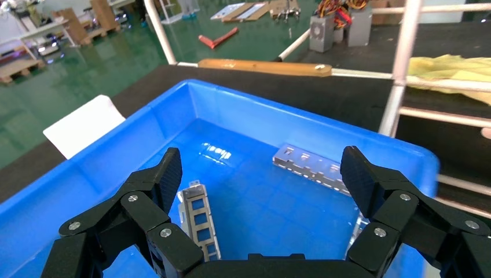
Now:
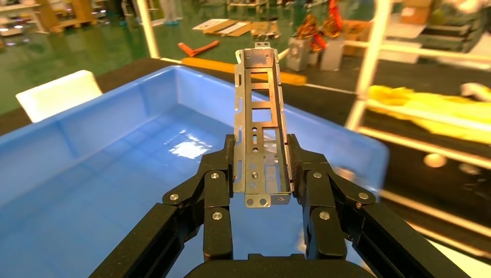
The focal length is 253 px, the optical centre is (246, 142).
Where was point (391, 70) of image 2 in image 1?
[432, 34]
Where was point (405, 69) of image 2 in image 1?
[450, 31]
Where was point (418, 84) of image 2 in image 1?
[467, 48]
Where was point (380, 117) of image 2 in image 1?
[422, 94]
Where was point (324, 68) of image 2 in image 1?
[352, 44]
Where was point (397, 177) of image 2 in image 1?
[449, 158]
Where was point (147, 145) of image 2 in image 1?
hidden
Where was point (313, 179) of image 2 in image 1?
on the gripper
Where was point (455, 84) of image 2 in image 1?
out of view
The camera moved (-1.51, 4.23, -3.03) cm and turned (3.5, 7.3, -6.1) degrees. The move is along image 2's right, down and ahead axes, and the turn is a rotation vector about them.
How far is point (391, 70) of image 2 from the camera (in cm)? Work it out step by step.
Match in image 1: (432, 34)
Lens distortion: small
Corrected for the turn = (432, 34) rotated by (-3.5, -7.3, 6.1) degrees = (392, 76)
Parallax in y = 76 - 70 = 6 px, too small to triangulate
Depth ≈ 123.7 cm
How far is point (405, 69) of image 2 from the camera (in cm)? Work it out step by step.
Match in image 1: (450, 31)
Lens distortion: small
Corrected for the turn = (450, 31) rotated by (-3.5, -7.3, 6.1) degrees = (406, 76)
Parallax in y = 76 - 69 = 7 px, too small to triangulate
Depth ≈ 123.6 cm
